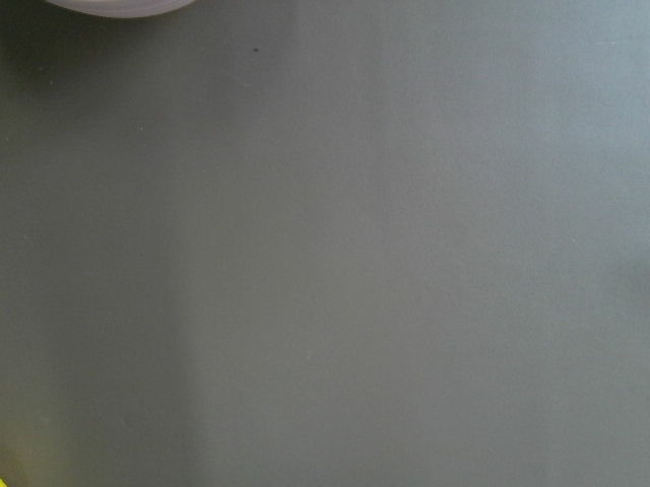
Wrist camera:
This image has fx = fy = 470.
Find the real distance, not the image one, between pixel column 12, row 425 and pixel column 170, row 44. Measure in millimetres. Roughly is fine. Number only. 292
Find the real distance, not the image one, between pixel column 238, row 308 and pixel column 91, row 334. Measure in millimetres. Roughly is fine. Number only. 104
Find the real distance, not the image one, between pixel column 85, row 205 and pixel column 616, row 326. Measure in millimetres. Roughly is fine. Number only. 415
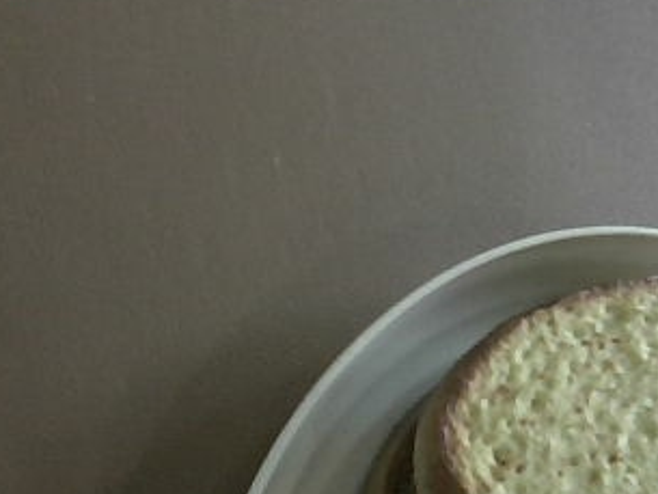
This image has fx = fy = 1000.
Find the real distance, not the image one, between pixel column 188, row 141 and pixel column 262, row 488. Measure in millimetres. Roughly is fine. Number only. 78
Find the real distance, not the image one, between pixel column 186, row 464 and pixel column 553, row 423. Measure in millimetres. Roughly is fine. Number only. 73
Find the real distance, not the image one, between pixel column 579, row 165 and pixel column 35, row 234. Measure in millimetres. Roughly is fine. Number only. 131
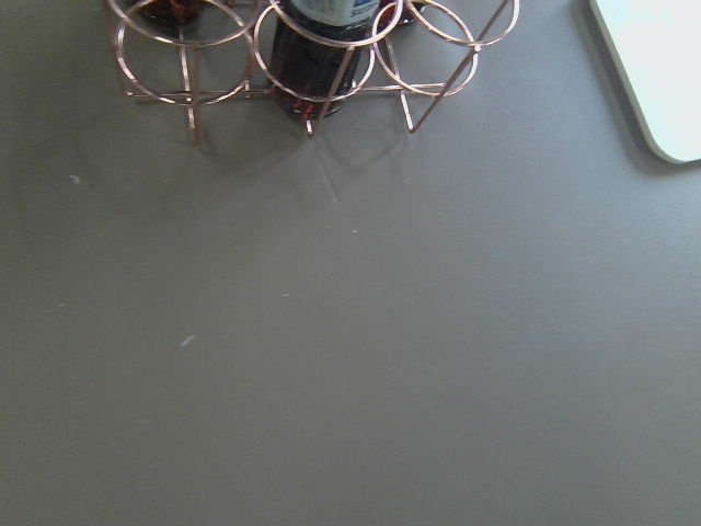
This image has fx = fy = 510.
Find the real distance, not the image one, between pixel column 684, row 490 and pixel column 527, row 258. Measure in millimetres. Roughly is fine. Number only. 225
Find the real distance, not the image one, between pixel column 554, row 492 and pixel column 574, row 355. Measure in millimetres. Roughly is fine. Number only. 108
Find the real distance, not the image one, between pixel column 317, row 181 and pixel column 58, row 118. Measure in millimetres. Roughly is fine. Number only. 190
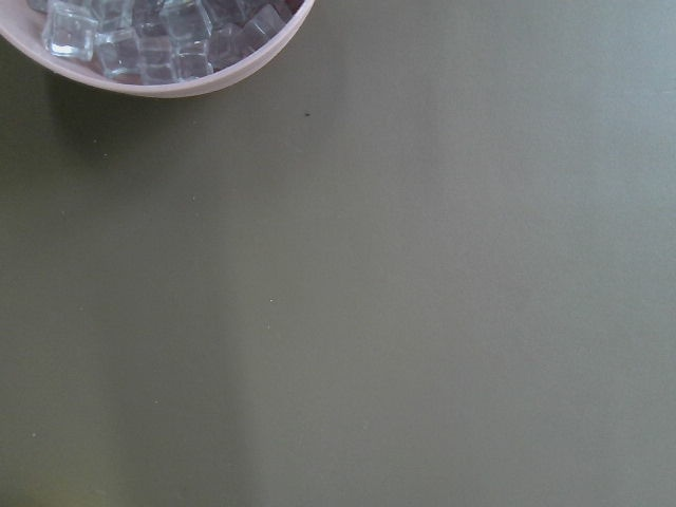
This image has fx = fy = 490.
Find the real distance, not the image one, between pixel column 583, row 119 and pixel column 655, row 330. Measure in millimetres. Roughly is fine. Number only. 165
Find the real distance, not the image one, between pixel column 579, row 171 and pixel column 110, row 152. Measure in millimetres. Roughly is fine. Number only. 333
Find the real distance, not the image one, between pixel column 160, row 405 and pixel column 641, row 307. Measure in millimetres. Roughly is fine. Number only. 357
